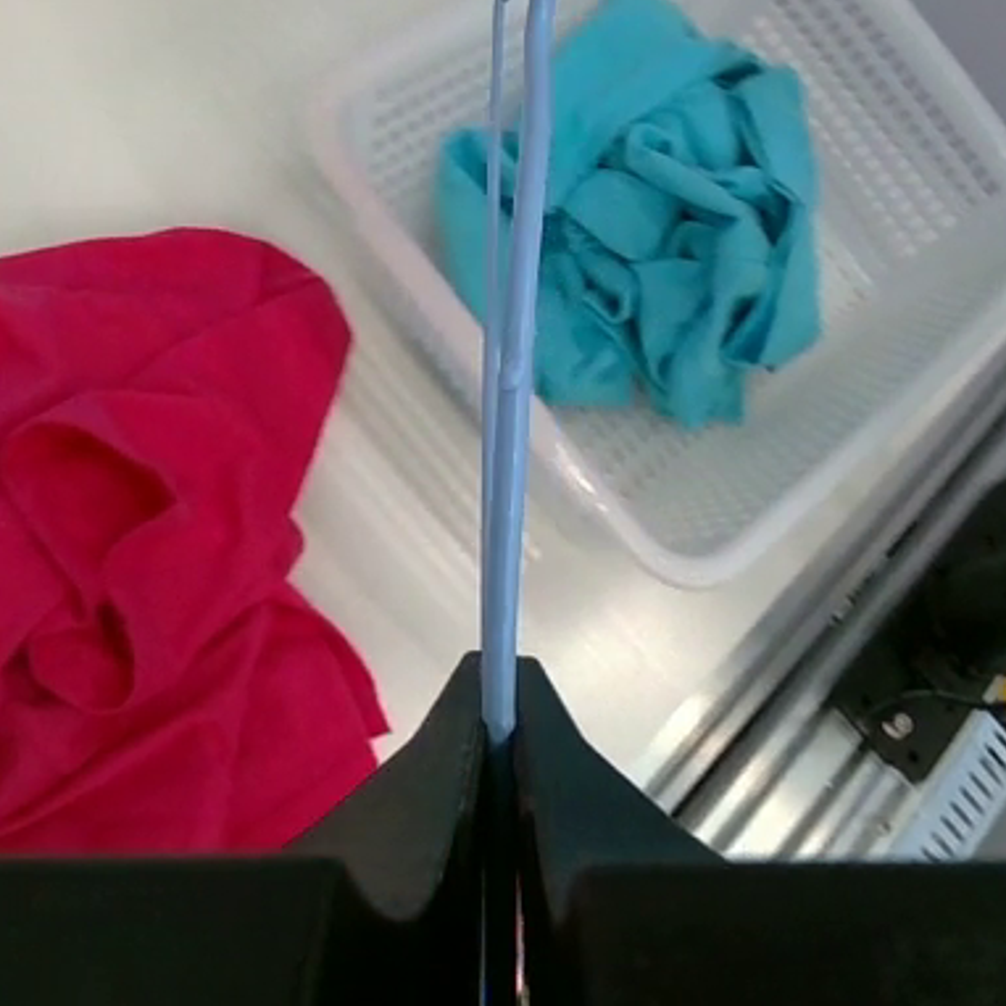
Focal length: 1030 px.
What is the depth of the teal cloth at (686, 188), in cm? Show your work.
Physical size ≈ 19.2 cm
Edges: (671, 416), (697, 32)
Apparent size = √((697 − 671)² + (416 − 32)²) = 385 px
Depth = focal length × physical size / apparent size = 1030 × 19.2 / 385 = 51.4 cm
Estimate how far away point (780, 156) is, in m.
0.501
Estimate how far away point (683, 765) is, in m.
0.504
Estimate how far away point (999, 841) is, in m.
0.559
